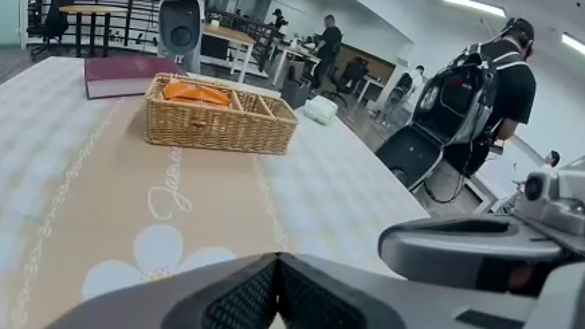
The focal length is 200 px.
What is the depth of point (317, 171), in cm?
47.1
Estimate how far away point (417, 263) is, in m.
0.093
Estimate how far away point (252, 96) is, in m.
0.487
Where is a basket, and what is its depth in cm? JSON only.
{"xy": [222, 114], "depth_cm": 35.9}
